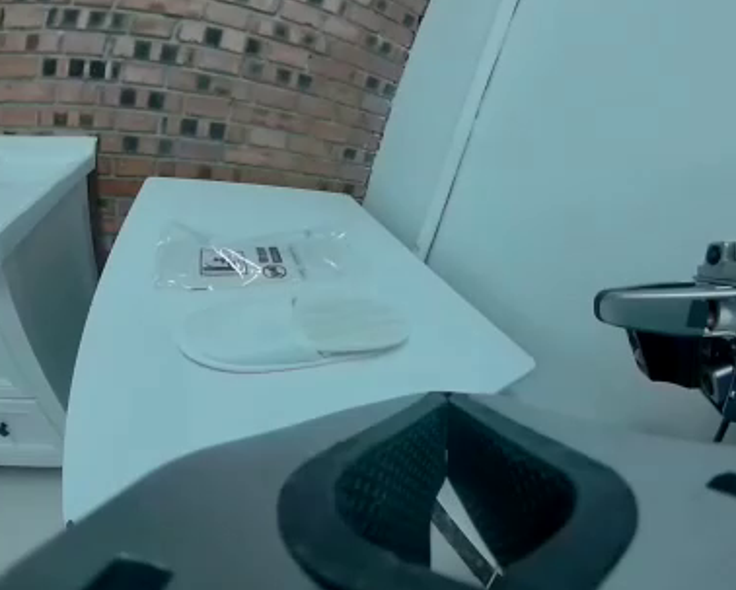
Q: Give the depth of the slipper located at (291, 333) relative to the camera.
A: Its depth is about 40.0 cm.
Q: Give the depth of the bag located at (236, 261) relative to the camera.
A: Its depth is about 51.0 cm.
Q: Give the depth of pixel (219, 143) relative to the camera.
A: Its depth is about 76.6 cm.
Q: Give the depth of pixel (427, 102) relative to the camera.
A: Its depth is about 71.6 cm.
